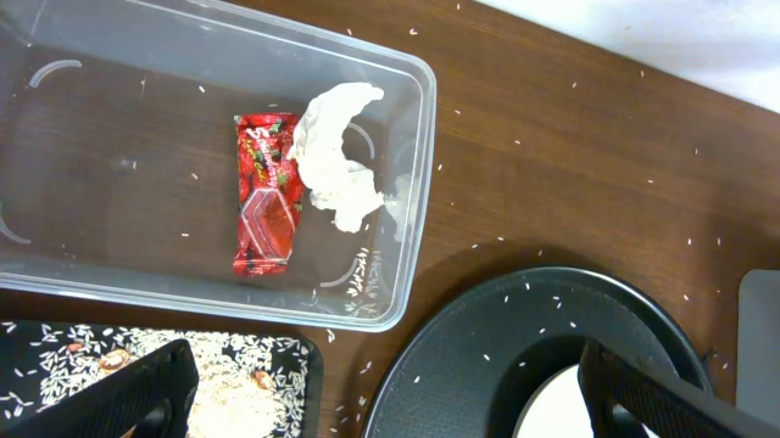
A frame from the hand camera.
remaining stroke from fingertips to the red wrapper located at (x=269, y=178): 0.236 m
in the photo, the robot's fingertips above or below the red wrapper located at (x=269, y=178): Below
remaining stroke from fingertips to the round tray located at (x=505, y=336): 0.206 m
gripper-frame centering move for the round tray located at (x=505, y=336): Right by 0.104 m, then down by 0.183 m
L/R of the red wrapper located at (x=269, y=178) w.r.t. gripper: Left
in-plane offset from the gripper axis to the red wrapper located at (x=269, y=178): Left by 0.099 m, then down by 0.041 m
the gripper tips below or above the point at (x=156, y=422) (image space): Above
